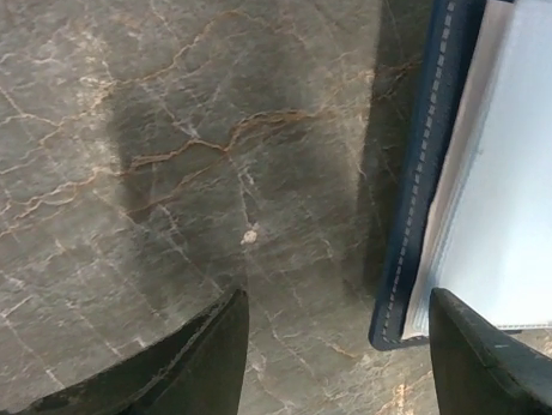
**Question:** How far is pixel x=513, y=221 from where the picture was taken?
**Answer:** From the look of it, pixel x=513, y=221 is 0.144 m from the camera.

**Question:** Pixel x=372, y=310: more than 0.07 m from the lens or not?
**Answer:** yep

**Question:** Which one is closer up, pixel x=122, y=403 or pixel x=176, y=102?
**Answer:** In the comparison between pixel x=122, y=403 and pixel x=176, y=102, the closer to the camera is pixel x=122, y=403.

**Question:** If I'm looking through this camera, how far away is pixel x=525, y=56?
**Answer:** Along the camera's viewing axis, pixel x=525, y=56 is 0.130 m out.

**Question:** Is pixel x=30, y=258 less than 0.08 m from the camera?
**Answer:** nope

